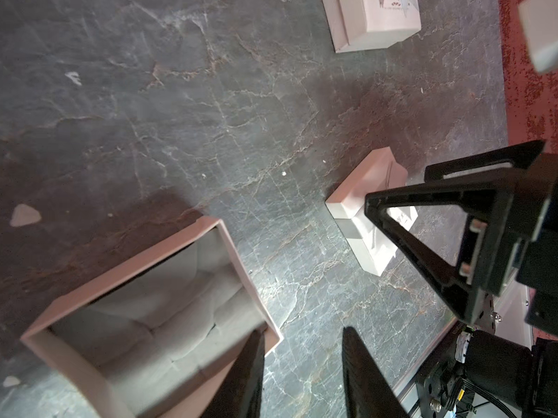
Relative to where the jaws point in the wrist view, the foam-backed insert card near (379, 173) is 0.022 m up.
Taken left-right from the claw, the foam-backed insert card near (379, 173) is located 0.063 m to the right.
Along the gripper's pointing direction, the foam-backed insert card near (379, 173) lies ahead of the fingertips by 0.124 m.
